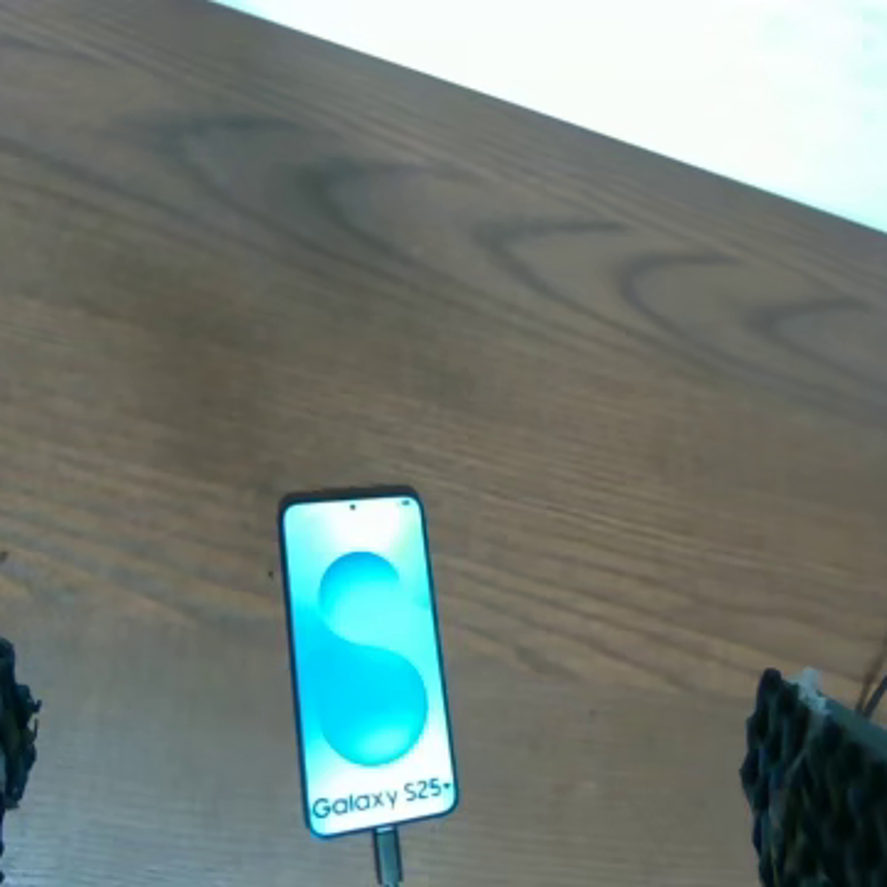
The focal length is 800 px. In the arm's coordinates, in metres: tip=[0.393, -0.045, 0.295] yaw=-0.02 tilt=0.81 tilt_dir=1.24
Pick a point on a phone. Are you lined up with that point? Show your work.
Phone: pixel (375, 740)
Going straight down, the gripper lands at: (185, 701)
Offset right in the picture ≈ 0.089 m
Offset up in the picture ≈ -0.016 m
Picture right, in the arm's axes = (cos(yaw), sin(yaw)) = (cos(-0.02), sin(-0.02)) = (1.000, -0.020)
Picture up, in the arm's axes = (-sin(yaw), cos(yaw)) = (0.020, 1.000)
Move = offset right · picture right + offset up · picture up = 0.089 · (1.000, -0.020) + (-0.016) · (0.020, 1.000) = (0.089, -0.018) m
Target = tip + move = (0.393, -0.045) + (0.089, -0.018) = (0.482, -0.063) m
Distance to move = √(0.089² + (-0.018)²) = 0.091 m
Lined up (within 0.02 m)? 0.091 ≥ 0.02, so no
